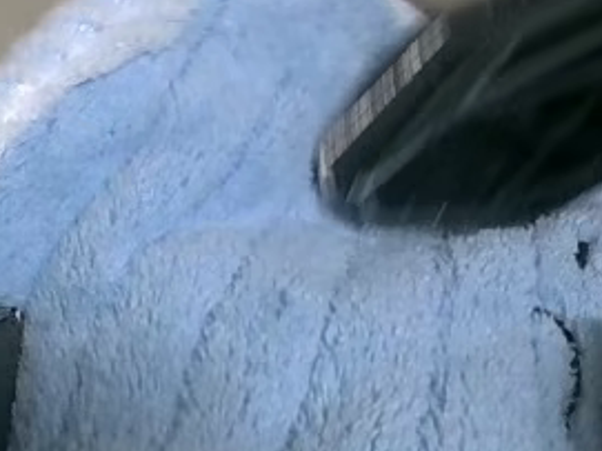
Along the camera's viewing axis, the spot at x=238, y=381 is 4 inches out.
The distance from the camera to the spot at x=332, y=34 is 6 inches.
Along the camera's viewing axis, the spot at x=396, y=403 is 4 inches out.
Out of the spot at x=169, y=218 and the spot at x=36, y=432, the one further from the camera is the spot at x=169, y=218.
From where the picture was taken, the spot at x=469, y=329 is about 4 inches away.
